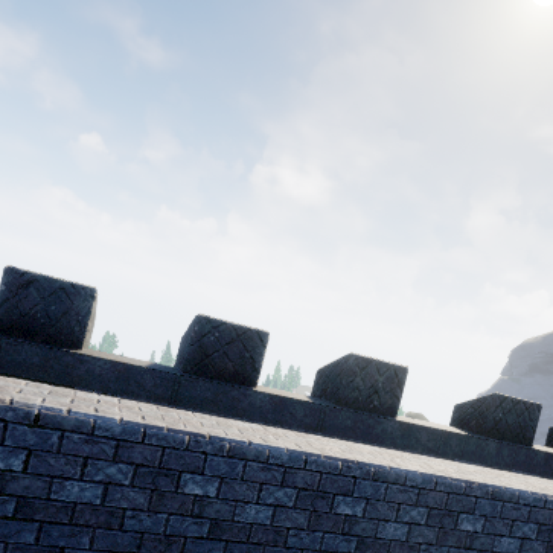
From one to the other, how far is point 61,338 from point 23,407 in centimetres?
430

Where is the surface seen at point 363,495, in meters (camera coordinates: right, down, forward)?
(0.85, 2.16, 4.49)

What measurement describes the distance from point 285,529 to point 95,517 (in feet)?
5.52

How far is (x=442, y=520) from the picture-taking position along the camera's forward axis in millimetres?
4724

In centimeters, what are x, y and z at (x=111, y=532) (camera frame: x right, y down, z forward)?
(-137, 215, 382)

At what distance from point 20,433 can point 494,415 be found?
9.39m

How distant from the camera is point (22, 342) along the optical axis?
735cm

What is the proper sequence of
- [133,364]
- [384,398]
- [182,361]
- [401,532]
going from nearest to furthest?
[401,532] → [133,364] → [182,361] → [384,398]

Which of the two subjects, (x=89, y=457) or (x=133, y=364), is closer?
(x=89, y=457)

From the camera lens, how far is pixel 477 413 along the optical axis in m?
10.4

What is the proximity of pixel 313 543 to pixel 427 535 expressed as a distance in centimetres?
127

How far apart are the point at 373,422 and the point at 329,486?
479 centimetres

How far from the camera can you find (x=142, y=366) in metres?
7.82

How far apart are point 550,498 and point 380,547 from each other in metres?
2.18

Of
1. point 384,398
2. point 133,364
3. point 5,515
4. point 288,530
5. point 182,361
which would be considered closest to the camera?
point 5,515

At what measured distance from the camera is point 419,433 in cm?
918

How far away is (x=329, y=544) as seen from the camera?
4356mm

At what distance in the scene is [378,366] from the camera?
368 inches

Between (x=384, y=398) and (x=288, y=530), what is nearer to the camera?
(x=288, y=530)

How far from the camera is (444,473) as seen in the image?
4964 mm

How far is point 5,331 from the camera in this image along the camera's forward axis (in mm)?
7568

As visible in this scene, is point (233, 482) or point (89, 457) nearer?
point (89, 457)

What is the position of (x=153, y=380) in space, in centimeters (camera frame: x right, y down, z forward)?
(-201, 174, 783)
